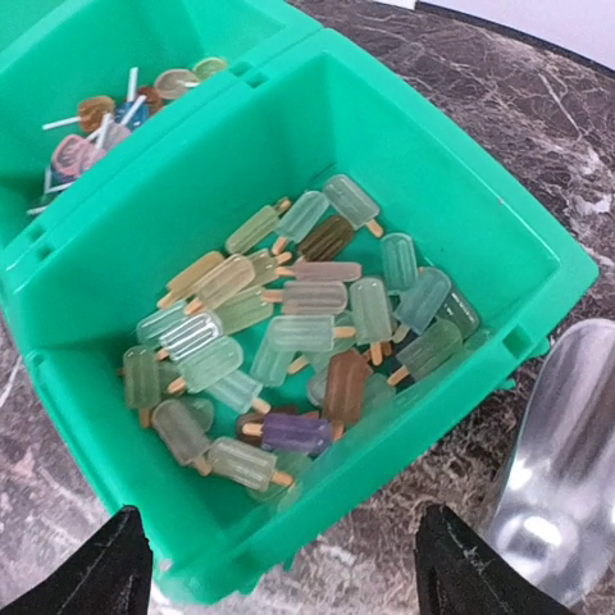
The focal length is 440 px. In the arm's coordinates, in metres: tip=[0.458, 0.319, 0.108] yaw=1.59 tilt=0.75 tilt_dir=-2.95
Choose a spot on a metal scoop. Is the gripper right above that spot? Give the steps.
Metal scoop: pixel (582, 461)
Spot straight below the gripper: (287, 525)
Gap right in the image ~ 0.095 m
Gap up in the image ~ 0.006 m
Image right, in the arm's axes = (cos(yaw), sin(yaw)) = (cos(1.59), sin(1.59)) = (-0.019, 1.000)
Image up, in the arm's axes = (-sin(yaw), cos(yaw)) = (-1.000, -0.019)
Move = gap right * image right + gap up * image up = 0.095 * (-0.019, 1.000) + 0.006 * (-1.000, -0.019) = (-0.008, 0.095) m
Goal = tip + move = (0.458, 0.319) + (-0.008, 0.095) = (0.450, 0.414) m
Distance to move = sqrt((-0.008)**2 + 0.095**2) = 0.095 m
Lined up (within 0.02 m)? 0.095 >= 0.02, so no
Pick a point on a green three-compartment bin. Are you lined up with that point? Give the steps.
Green three-compartment bin: pixel (303, 109)
Spot straight below the gripper: (287, 525)
Gap right in the image ~ 0.005 m
Gap up in the image ~ 0.136 m
Image right, in the arm's axes = (cos(yaw), sin(yaw)) = (cos(1.59), sin(1.59)) = (-0.019, 1.000)
Image up, in the arm's axes = (-sin(yaw), cos(yaw)) = (-1.000, -0.019)
Move = gap right * image right + gap up * image up = 0.005 * (-0.019, 1.000) + 0.136 * (-1.000, -0.019) = (-0.136, 0.002) m
Goal = tip + move = (0.458, 0.319) + (-0.136, 0.002) = (0.322, 0.321) m
Distance to move = sqrt((-0.136)**2 + 0.002**2) = 0.136 m
Lined up (within 0.02 m)? 0.136 >= 0.02, so no
